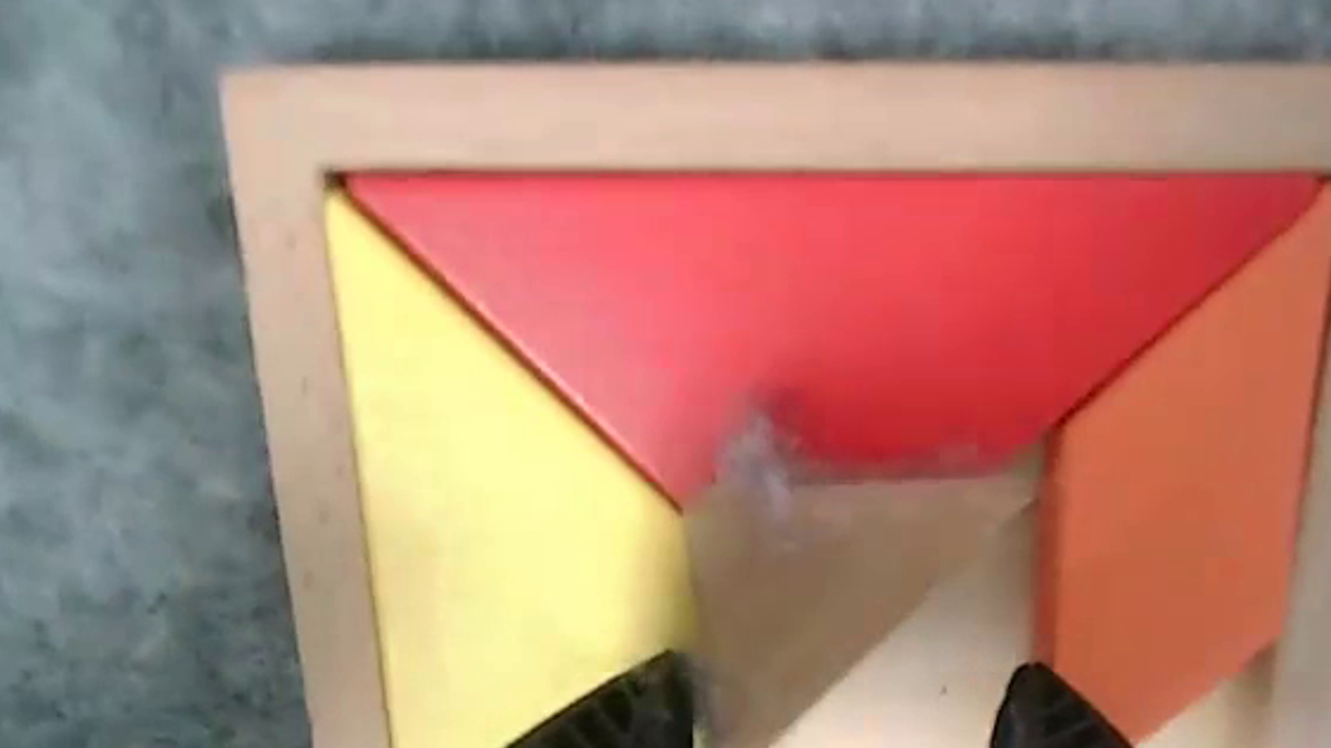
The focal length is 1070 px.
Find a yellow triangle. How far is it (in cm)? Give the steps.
Location: (525, 554)
Opposite edges: (364, 506), (633, 472)
Size in pixels = sqrt((633 - 364)^2 + (506 - 472)^2) = 271 px
True size ≈ 3.4 cm
Distance = focal length * true size / size in pixels = 1070 * 3.4 / 271 = 13.4 cm
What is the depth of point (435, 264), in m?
0.119
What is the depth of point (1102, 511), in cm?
12.0
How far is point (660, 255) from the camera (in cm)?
11.6
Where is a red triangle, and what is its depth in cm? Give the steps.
Location: (909, 324)
Opposite edges: (833, 174), (833, 466)
Size in pixels = 466 - 174 = 292 px
True size ≈ 3.1 cm
Distance = focal length * true size / size in pixels = 1070 * 3.1 / 292 = 11.4 cm
